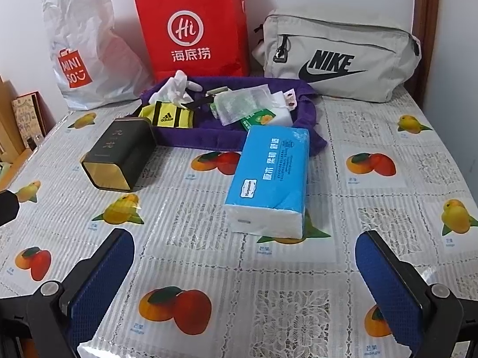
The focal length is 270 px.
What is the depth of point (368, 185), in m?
0.367
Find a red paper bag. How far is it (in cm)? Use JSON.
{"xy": [194, 20], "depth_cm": 53.3}
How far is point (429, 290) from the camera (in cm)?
6.4
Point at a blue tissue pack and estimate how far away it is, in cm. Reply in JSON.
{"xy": [265, 202], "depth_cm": 29.3}
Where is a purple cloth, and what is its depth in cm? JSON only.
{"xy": [208, 134], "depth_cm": 44.3}
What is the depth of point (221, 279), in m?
0.282
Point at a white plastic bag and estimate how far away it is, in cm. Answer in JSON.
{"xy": [98, 70], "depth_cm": 53.7}
